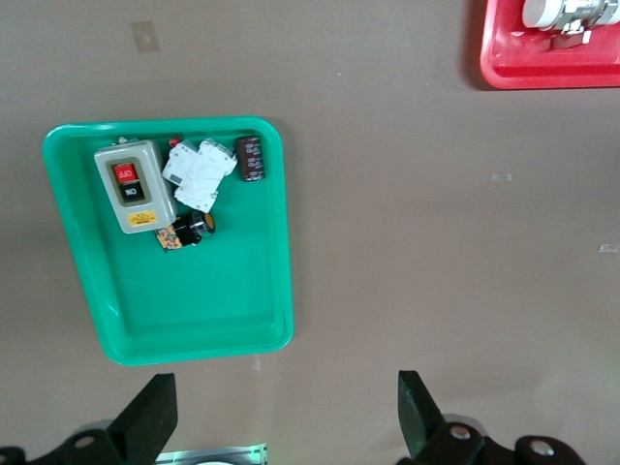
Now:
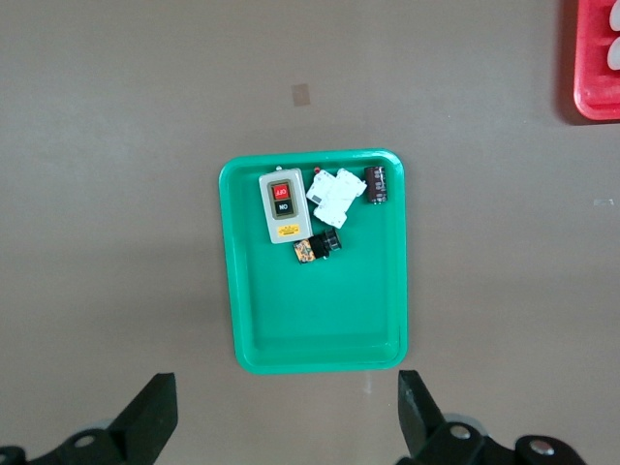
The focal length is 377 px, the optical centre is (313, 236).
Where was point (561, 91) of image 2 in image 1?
[469, 48]
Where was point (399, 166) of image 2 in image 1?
[277, 139]
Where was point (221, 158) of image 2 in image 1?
[46, 121]
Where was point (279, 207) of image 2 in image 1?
[125, 192]
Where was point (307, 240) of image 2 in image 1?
[170, 226]
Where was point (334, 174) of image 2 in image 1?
[196, 148]
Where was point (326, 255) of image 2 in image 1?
[196, 241]
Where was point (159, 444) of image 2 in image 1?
on the gripper
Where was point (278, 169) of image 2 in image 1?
[121, 141]
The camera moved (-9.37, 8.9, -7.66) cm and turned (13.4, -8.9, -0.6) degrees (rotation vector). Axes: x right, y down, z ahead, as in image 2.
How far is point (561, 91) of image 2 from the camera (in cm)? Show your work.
In image 1: (469, 48)
Lens distortion: small
With the camera's turn undone = (469, 48) rotated by (-13.4, 8.9, 0.6) degrees = (527, 140)
Disparity in y = 140 - 91 = 49 px
Pixels from centre = 140 - 236 = -96 px
Depth = (focal length × move down - pixels from centre × move ahead) / disparity = (377 × 8.9 - (-96) × (-7.66)) / 49 = (3355.3 - 735.36) / 49 = 2619.94 / 49 = 53.5 cm
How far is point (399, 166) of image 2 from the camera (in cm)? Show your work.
In image 1: (277, 139)
Lens distortion: small
With the camera's turn undone = (277, 139) rotated by (-13.4, 8.9, 0.6) degrees = (337, 229)
Disparity in y = 229 - 166 = 63 px
Pixels from centre = 229 - 236 = -7 px
Depth = (focal length × move down - pixels from centre × move ahead) / disparity = (377 × 8.9 - (-7) × (-7.66)) / 63 = (3355.3 - 53.62) / 63 = 3301.68 / 63 = 52.4 cm
